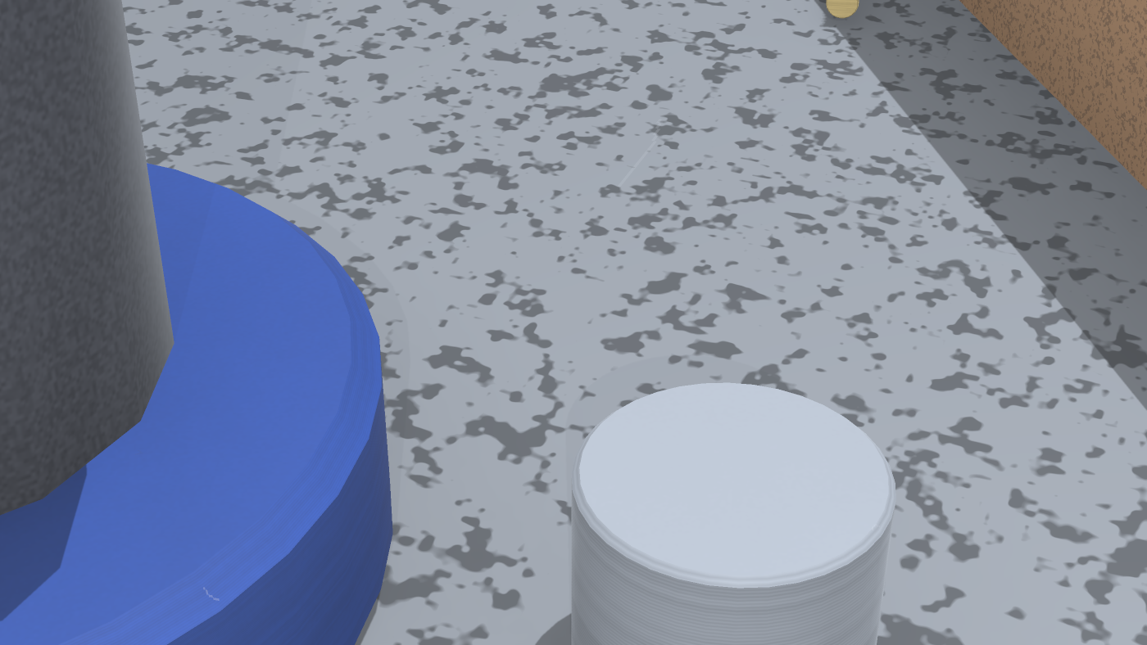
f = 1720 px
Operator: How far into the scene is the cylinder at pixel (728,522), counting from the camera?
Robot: I'd say 210 mm.
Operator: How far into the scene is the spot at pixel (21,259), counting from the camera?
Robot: I'd say 199 mm.
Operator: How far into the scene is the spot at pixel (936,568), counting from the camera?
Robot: I'd say 256 mm.
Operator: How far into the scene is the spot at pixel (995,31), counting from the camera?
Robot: I'd say 414 mm.
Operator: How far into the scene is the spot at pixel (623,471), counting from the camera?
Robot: I'd say 218 mm.
